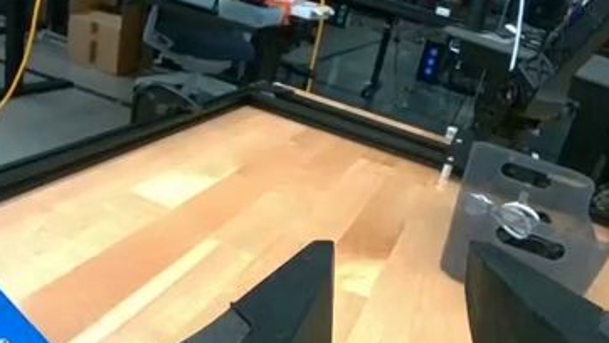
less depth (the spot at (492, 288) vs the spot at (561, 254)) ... the spot at (492, 288)
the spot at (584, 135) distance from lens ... 100.9 cm
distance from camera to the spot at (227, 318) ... 7.4 cm
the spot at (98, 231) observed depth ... 42.1 cm
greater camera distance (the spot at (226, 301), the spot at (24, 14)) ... the spot at (24, 14)
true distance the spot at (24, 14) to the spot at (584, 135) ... 231.9 cm
